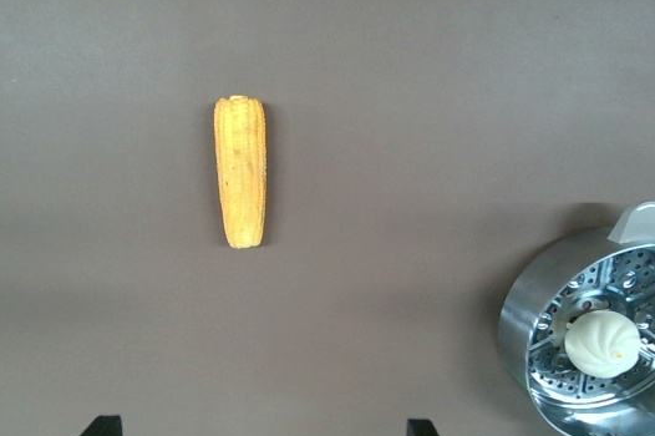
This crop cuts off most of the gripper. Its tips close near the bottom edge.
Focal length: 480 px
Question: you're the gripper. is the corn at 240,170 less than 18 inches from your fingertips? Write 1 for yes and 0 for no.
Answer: 1

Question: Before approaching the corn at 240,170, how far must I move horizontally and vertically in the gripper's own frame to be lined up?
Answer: 1.8 inches left and 4.2 inches up

